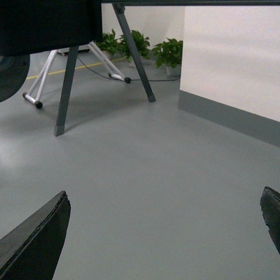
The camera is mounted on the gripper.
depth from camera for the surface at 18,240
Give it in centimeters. About 7.0 centimeters.
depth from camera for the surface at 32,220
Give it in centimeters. About 7.9 centimeters.
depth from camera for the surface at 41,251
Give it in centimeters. About 7.7 centimeters.
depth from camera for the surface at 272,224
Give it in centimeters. About 9.0 centimeters.
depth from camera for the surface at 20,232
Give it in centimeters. About 7.4 centimeters.
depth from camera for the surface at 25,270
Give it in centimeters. About 6.8 centimeters.
